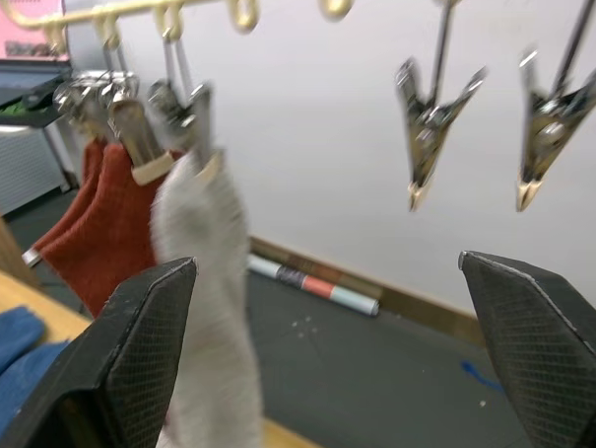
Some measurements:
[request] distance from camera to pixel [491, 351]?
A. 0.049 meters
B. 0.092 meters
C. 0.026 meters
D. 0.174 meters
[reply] B
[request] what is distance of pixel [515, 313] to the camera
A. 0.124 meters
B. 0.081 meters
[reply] B
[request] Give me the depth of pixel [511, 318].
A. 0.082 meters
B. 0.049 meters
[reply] A
